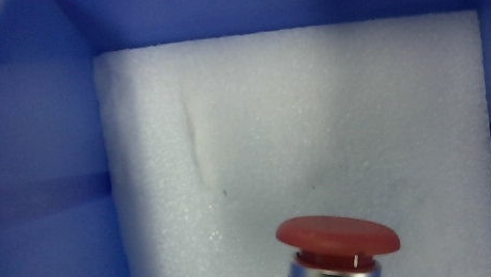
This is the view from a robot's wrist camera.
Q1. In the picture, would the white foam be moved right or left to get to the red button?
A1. Right.

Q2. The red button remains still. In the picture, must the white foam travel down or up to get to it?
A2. Down.

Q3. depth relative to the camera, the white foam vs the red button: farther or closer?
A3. Farther.

